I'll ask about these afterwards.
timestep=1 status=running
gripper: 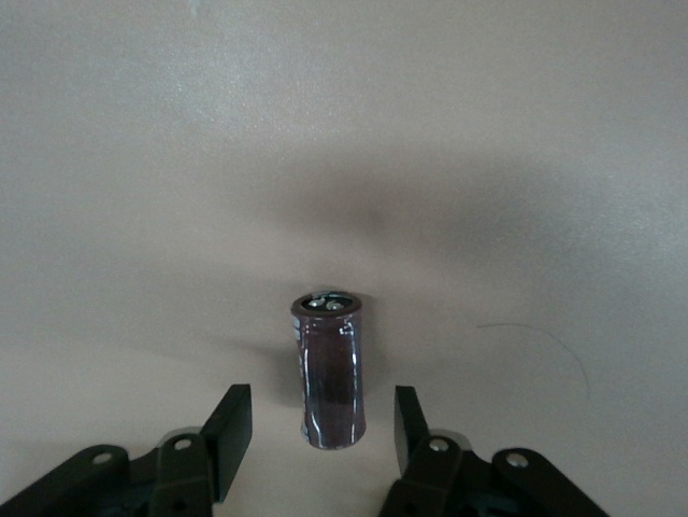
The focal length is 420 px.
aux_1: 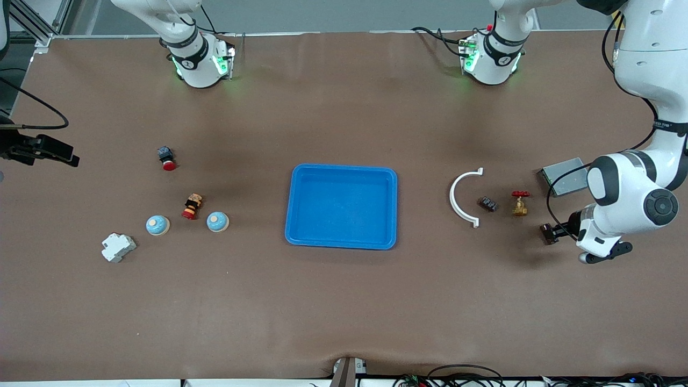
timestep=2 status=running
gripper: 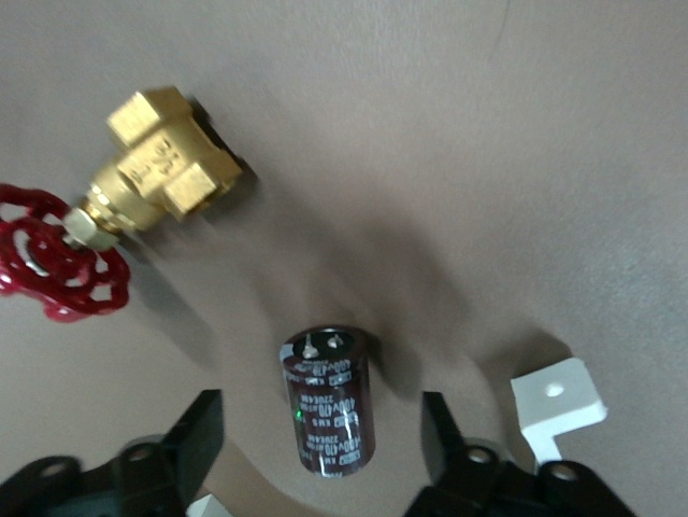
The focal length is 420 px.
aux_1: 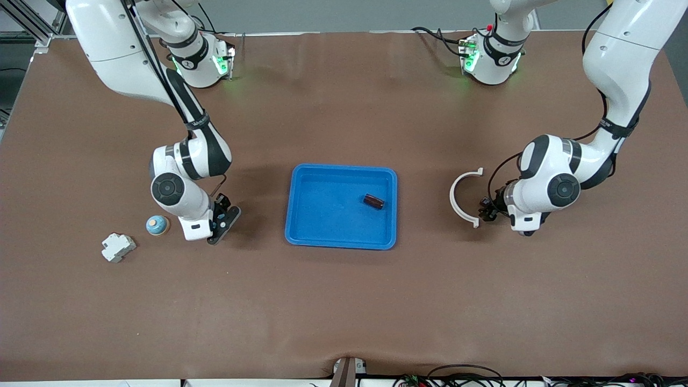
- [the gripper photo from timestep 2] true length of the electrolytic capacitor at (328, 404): 5.3 cm.
